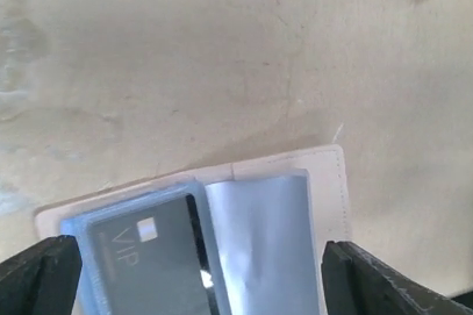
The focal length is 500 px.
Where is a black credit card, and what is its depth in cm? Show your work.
Pixel: (151, 258)
Opposite edges: (108, 302), (210, 273)
Apparent size = sqrt((210 - 108)^2 + (302 - 273)^2) = 106 px
True size: about 5.5 cm
Distance = focal length * true size / apparent size = 500 * 5.5 / 106 = 25.9 cm
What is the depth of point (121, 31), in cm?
24.1
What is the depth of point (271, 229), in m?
0.274
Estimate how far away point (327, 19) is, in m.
0.287
